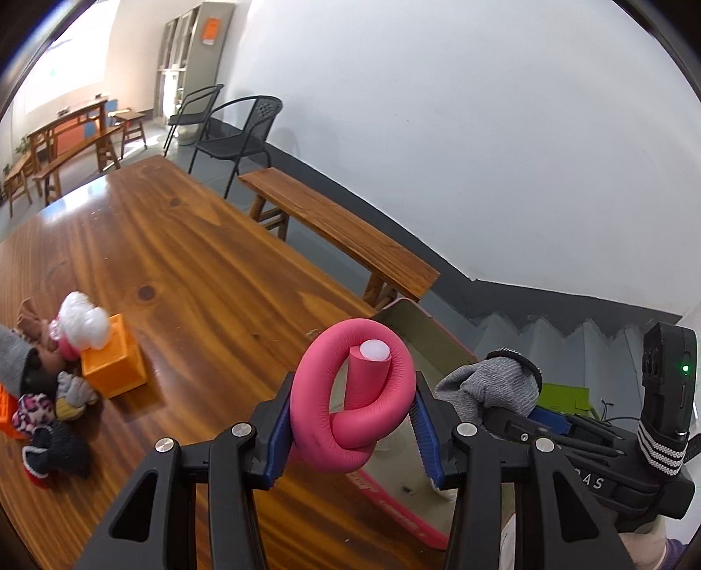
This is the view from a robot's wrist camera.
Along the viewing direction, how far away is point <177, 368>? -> approximately 22.7 cm
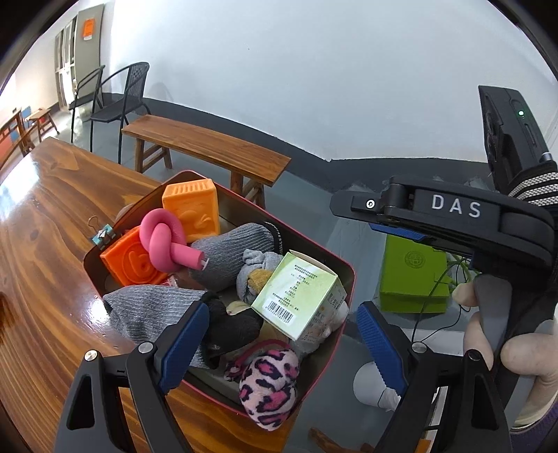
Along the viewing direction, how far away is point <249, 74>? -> approximately 110.3 cm
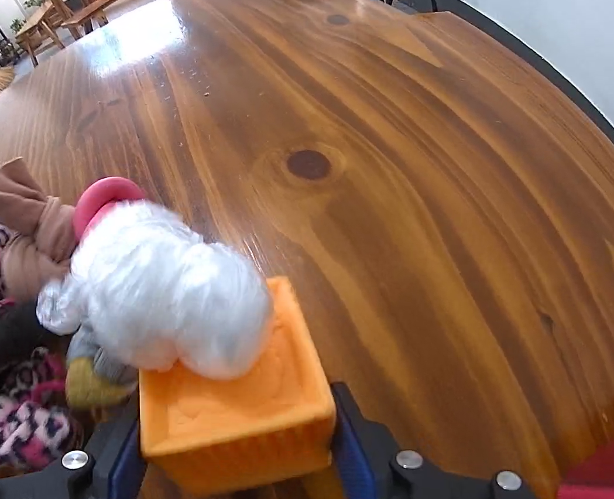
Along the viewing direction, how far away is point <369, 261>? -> approximately 17.8 cm
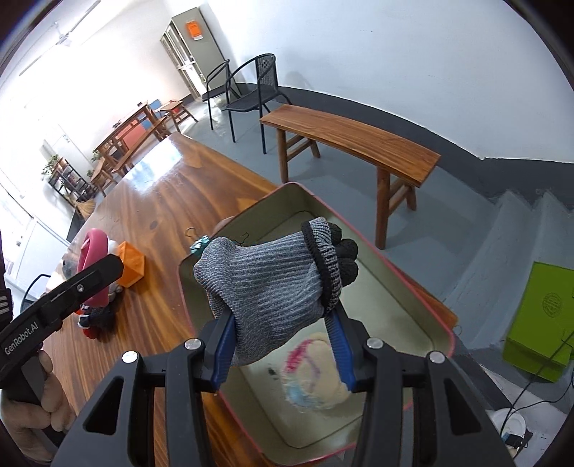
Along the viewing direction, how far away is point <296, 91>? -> approximately 178.6 cm
